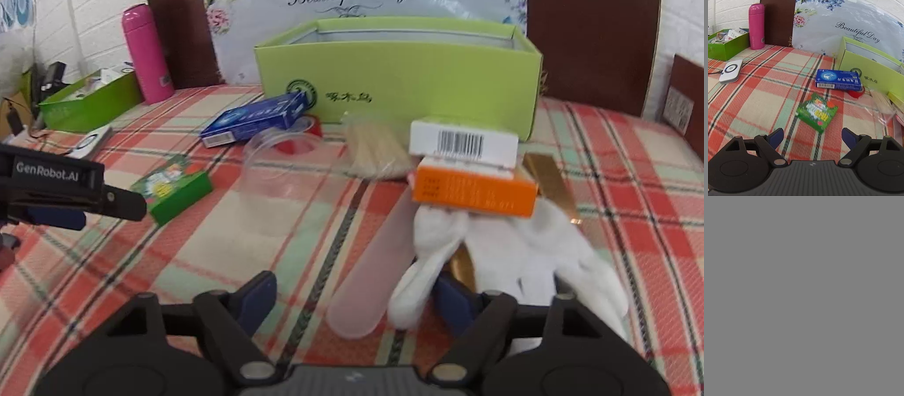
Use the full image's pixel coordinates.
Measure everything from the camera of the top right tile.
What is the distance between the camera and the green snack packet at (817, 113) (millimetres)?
Approximately 198 mm
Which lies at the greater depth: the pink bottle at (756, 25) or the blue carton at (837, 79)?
The pink bottle
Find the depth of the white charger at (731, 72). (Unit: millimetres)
Approximately 247 mm
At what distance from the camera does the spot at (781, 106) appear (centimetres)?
Approximately 22.0 cm
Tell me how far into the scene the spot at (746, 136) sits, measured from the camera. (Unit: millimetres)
Approximately 166 mm
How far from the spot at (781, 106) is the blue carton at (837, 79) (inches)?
Approximately 5.6 in
